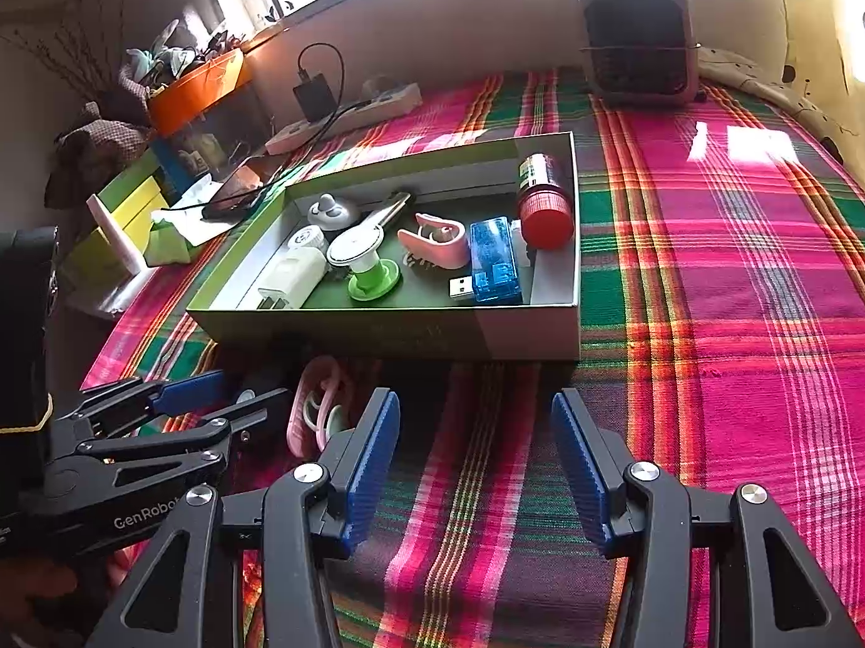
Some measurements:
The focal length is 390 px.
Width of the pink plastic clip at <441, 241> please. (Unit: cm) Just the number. 2.8
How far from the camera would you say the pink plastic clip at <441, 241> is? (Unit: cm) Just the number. 22.4
